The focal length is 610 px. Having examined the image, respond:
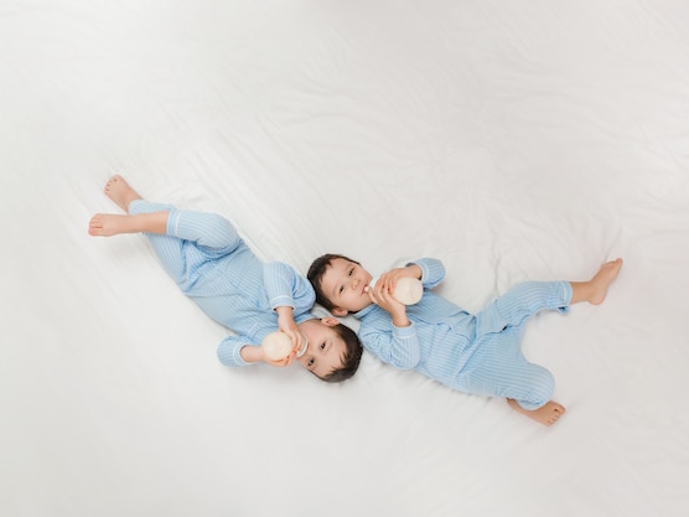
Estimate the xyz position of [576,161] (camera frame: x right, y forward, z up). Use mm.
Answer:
(626, 1653, 260)

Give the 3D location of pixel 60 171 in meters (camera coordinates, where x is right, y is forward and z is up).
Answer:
(-0.74, 1.59, 0.23)

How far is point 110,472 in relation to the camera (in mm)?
1406

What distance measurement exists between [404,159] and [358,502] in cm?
89

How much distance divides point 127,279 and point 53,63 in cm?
64

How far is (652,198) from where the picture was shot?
161 cm

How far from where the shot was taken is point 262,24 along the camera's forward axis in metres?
1.75

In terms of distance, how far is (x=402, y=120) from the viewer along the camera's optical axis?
5.64ft

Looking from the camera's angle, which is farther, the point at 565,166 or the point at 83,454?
the point at 565,166

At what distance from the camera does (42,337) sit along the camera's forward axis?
4.80 ft

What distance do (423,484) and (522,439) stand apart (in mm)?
261

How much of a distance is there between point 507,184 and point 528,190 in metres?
0.06

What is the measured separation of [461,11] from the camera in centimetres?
176

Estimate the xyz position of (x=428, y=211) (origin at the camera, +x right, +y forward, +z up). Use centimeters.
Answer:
(23, 166, 13)

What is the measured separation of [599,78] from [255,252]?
1.05 metres

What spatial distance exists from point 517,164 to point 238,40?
33.6 inches

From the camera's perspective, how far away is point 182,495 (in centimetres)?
142

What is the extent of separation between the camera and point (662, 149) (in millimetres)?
1630

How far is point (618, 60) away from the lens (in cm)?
170

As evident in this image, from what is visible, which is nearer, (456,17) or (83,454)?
(83,454)
